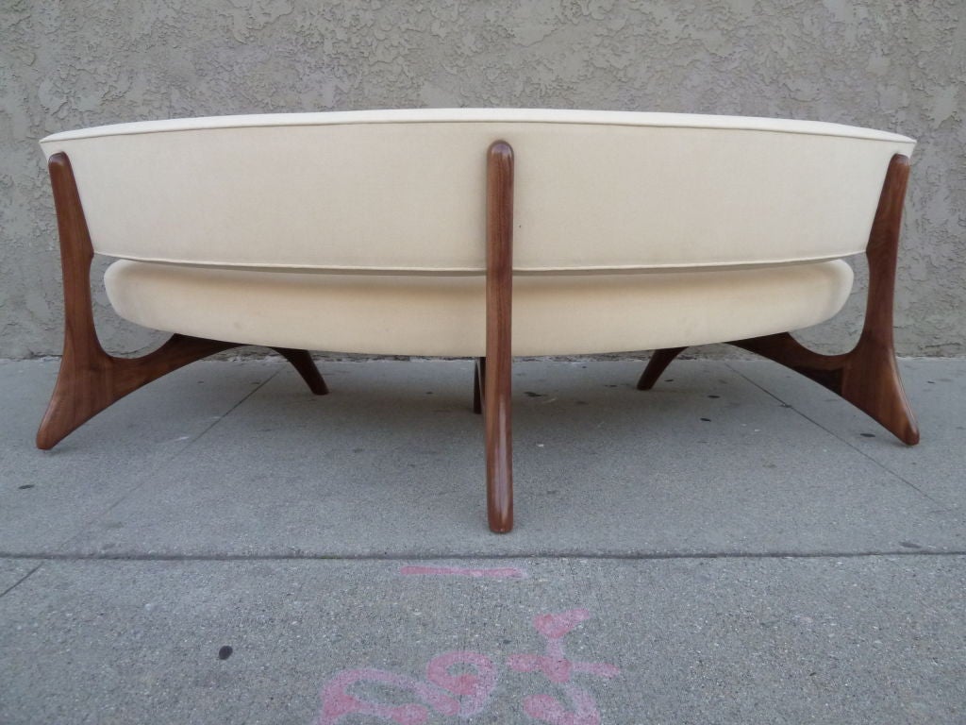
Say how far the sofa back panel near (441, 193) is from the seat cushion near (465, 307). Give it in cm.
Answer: 29
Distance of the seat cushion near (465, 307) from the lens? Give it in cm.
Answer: 206
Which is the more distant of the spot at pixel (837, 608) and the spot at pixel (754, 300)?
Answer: spot at pixel (754, 300)
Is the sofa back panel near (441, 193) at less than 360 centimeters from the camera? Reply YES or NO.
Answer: YES.
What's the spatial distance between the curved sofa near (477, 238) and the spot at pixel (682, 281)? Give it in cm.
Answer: 54
